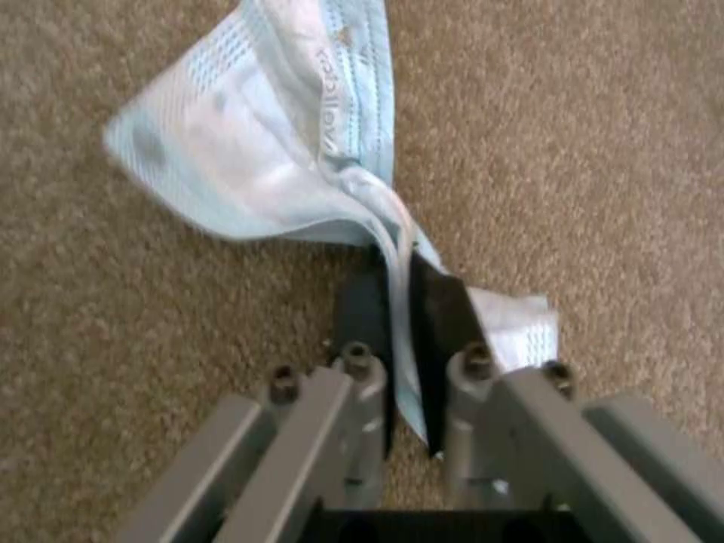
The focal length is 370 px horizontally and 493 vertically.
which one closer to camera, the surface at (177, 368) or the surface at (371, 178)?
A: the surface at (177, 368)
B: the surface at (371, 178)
A

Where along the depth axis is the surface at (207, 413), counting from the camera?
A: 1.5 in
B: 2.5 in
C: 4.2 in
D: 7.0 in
C

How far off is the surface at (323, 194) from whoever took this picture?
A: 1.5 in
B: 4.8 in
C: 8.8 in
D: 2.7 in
B

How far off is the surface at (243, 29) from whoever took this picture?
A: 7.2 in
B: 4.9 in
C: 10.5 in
B

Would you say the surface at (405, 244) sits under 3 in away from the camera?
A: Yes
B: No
B

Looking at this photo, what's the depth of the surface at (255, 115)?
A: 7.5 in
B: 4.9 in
B

